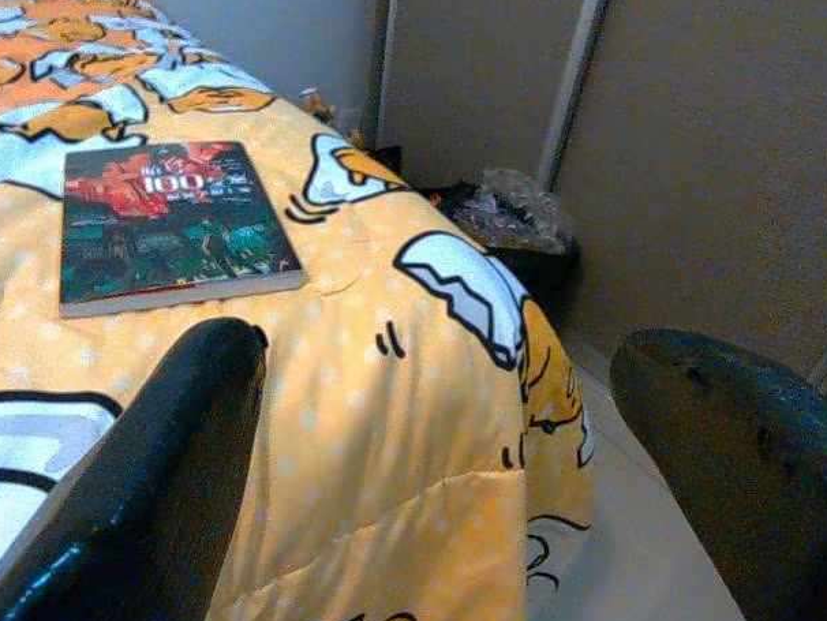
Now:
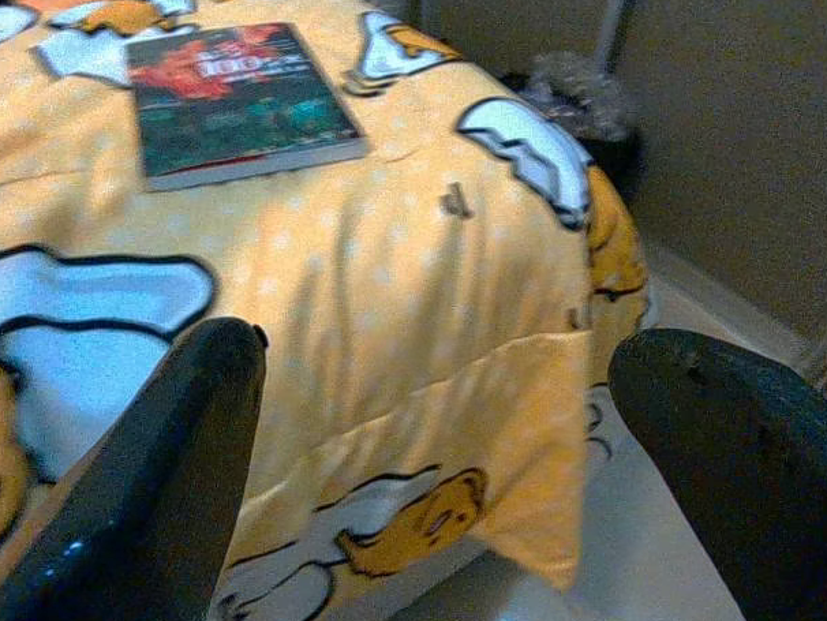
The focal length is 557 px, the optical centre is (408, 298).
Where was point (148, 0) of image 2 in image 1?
[99, 107]
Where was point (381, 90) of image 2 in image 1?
[324, 217]
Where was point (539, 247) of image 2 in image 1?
[472, 385]
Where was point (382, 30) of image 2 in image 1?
[331, 154]
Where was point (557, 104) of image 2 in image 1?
[502, 215]
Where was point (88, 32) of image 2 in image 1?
[28, 137]
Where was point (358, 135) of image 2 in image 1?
[294, 267]
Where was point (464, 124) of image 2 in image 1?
[403, 259]
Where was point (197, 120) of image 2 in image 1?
[127, 241]
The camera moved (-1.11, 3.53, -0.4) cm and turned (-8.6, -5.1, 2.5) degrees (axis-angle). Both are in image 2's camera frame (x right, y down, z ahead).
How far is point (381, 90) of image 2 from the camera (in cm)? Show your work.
Match in image 1: (324, 217)
Lens distortion: small
Without the rotation = (324, 217) rotated by (8.6, 5.1, -2.5) degrees = (367, 133)
Parallax in y = 133 - 90 = 43 px
Pixels from centre = 133 - 298 = -165 px
Depth = (focal length * move down - pixels from centre * move ahead) / parallax = (557 * 3.53 - (-165) * (-0.4)) / 43 = (1966.21 - 66) / 43 = 1900.21 / 43 = 44.2 cm
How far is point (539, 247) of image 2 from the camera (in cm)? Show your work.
Match in image 1: (472, 385)
Lens distortion: small
Without the rotation = (472, 385) rotated by (8.6, 5.1, -2.5) degrees = (524, 297)
Parallax in y = 297 - 247 = 50 px
Pixels from centre = 297 - 298 = -1 px
Depth = (focal length * move down - pixels from centre * move ahead) / parallax = (557 * 3.53 - (-1) * (-0.4)) / 50 = (1966.21 - 0.4) / 50 = 1965.81 / 50 = 39.3 cm
